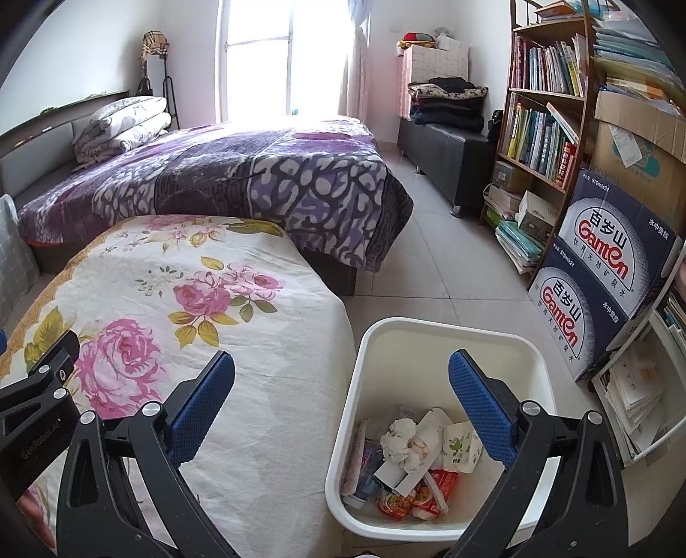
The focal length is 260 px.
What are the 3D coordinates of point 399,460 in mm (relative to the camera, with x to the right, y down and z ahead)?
(77, 245, 295)

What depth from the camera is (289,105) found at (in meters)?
2.105

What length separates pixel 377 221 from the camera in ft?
1.737

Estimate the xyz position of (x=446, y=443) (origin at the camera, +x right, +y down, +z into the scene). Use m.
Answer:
(0.165, 0.261, 0.342)

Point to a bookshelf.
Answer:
(545,107)

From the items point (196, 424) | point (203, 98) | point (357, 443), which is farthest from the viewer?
point (203, 98)

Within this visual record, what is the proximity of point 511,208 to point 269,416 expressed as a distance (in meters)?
1.067

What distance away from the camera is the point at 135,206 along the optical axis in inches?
19.76

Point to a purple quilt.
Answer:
[257,172]

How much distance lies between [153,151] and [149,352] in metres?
1.049

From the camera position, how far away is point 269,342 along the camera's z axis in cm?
25.7

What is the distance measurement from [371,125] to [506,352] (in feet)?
7.883

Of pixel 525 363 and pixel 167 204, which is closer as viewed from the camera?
pixel 525 363

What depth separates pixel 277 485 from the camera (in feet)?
0.493

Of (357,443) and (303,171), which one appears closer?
(357,443)

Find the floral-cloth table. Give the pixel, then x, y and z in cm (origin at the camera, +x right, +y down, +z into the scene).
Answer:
(240,386), at (-9.4, 9.7, 21.6)

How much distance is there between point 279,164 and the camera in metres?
0.497

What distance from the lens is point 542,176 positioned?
26.04 inches

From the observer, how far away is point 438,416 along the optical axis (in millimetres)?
360

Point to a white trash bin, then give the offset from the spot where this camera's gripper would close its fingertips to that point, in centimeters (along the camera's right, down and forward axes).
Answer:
(446, 333), offset (11.5, 2.3, 14.9)

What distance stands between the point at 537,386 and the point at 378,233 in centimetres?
41.6
